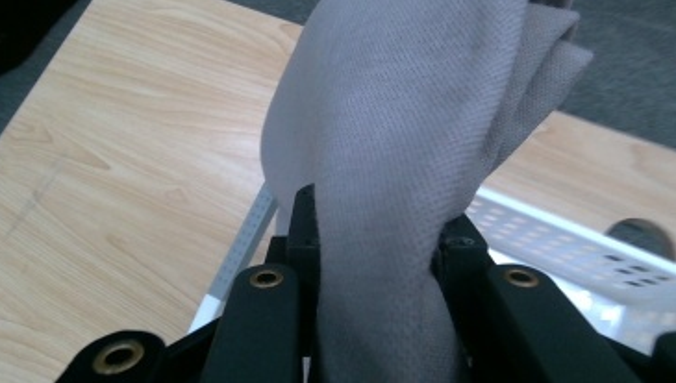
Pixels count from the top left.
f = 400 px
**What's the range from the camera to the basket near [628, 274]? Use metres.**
approximately 0.245 m

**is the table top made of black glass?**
no, it's light wood-look

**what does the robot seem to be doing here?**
it seems to be holding up a folded piece of fabric over the table, next to a basket.

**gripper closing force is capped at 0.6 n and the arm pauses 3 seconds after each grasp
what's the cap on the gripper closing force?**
0.6 n

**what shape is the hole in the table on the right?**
it looks round.

